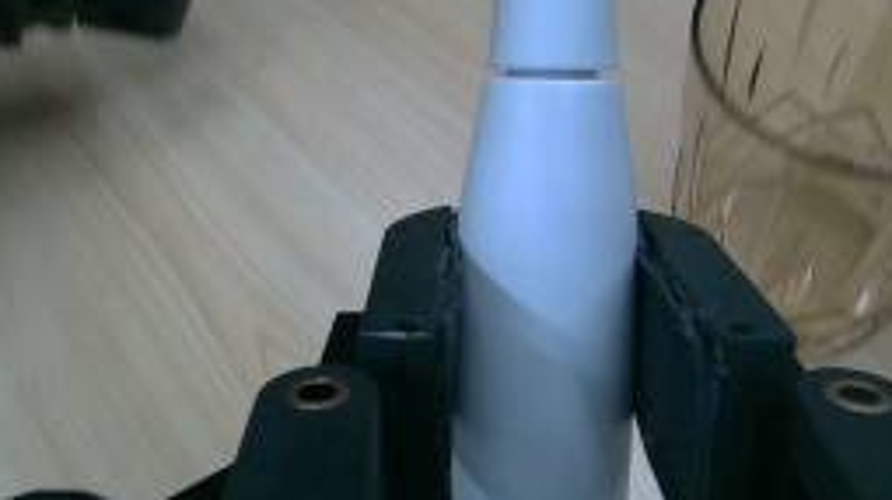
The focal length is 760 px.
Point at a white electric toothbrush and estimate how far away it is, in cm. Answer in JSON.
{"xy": [550, 190], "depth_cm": 8.9}
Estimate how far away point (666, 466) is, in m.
0.09
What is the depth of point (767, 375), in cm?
7.3
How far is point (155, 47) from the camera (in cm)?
34.3
